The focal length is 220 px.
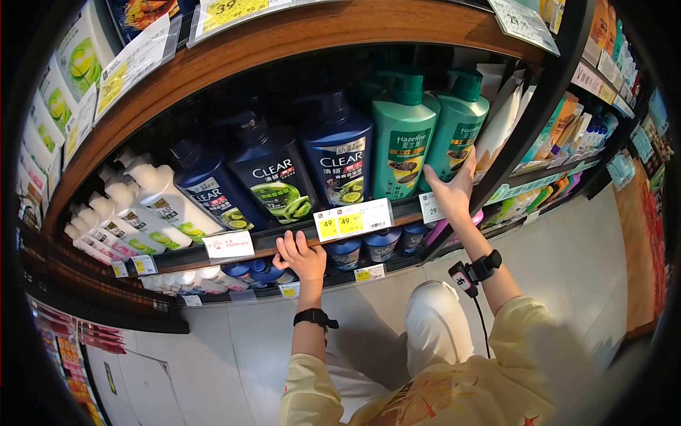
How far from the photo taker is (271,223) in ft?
1.245

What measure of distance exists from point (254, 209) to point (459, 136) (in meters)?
0.323

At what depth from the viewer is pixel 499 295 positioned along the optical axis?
0.847 ft

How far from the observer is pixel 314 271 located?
393mm

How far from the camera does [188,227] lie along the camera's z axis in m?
0.294

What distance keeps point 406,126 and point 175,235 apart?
0.445 metres

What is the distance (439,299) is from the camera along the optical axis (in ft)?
1.347

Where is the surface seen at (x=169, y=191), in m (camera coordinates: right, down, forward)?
(-0.247, -0.024, 0.227)

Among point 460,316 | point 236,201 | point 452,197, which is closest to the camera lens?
point 236,201

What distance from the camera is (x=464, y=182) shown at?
31.2 centimetres

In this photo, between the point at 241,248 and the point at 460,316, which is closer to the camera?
the point at 241,248

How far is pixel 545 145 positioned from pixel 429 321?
0.489 meters

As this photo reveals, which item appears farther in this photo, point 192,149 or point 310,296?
point 310,296

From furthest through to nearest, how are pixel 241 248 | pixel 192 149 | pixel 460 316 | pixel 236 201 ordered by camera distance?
pixel 460 316 → pixel 241 248 → pixel 236 201 → pixel 192 149

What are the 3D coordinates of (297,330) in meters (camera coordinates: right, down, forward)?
(-0.084, 0.205, 0.319)

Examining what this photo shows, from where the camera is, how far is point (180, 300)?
0.611 meters

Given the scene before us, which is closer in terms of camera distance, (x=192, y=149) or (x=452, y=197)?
(x=192, y=149)

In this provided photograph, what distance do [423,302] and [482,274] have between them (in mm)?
168

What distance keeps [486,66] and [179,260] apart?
66.6 cm

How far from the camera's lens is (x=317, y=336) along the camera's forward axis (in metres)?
0.314

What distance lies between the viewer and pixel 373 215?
35.5 centimetres

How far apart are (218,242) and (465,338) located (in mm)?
552

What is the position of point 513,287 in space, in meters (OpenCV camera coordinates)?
(0.261, 0.123, 0.251)
